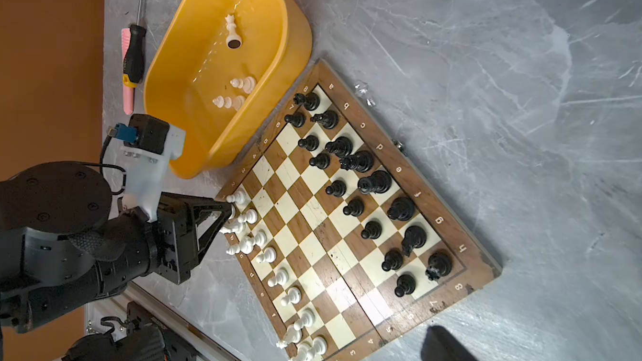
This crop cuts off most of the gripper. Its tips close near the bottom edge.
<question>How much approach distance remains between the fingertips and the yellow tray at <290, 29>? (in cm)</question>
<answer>25.6 centimetres</answer>
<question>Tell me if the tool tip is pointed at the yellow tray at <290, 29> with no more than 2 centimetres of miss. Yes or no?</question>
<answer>no</answer>
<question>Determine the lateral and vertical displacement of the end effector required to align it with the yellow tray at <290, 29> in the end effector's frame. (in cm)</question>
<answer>0.3 centimetres right / 5.3 centimetres up</answer>
